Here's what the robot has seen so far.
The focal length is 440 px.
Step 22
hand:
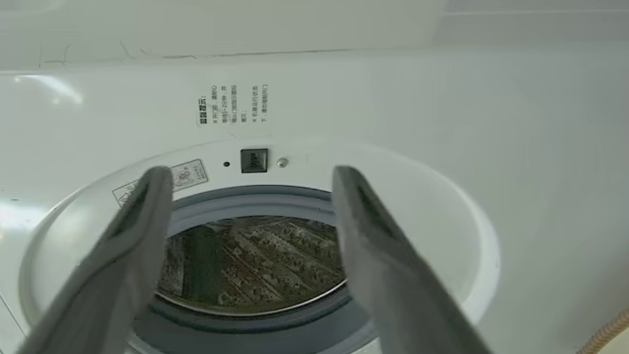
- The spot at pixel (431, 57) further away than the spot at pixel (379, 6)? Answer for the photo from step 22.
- no
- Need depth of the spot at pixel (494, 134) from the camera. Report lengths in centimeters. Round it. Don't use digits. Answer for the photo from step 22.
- thirty-five centimetres
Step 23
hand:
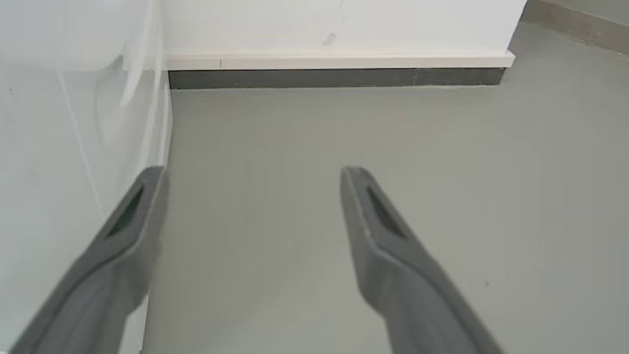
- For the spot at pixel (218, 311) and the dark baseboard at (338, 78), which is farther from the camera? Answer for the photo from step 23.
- the dark baseboard at (338, 78)
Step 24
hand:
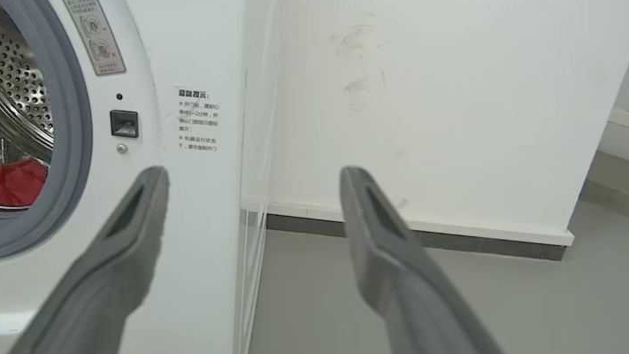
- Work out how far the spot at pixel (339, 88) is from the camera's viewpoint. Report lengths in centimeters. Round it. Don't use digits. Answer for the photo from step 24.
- ninety-two centimetres
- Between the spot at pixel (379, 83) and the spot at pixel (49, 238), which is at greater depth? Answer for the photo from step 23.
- the spot at pixel (379, 83)
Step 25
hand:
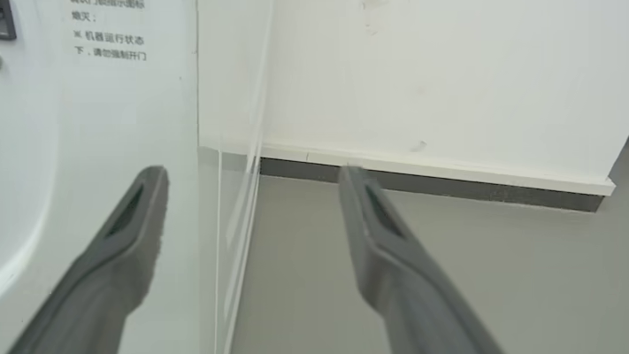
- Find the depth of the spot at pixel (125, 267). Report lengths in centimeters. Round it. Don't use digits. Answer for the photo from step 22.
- eight centimetres
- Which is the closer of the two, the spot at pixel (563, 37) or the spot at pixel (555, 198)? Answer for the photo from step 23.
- the spot at pixel (555, 198)
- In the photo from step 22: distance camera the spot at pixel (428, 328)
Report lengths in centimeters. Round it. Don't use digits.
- eight centimetres
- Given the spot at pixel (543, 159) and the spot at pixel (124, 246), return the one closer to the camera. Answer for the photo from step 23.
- the spot at pixel (124, 246)
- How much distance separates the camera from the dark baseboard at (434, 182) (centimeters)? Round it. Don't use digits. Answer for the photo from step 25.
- ninety-two centimetres
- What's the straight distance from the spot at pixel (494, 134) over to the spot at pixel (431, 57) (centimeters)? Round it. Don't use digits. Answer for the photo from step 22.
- nine centimetres
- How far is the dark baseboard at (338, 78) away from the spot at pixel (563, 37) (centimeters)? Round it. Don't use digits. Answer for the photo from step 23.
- sixty-six centimetres
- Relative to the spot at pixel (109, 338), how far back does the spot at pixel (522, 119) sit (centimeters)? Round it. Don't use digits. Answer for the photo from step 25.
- seventy-seven centimetres
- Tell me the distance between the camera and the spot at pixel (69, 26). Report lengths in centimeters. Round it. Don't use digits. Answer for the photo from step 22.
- twenty-nine centimetres
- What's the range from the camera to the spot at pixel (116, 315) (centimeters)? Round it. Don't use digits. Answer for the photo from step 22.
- seven centimetres
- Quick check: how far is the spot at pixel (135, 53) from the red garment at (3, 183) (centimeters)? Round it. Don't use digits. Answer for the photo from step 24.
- forty-three centimetres
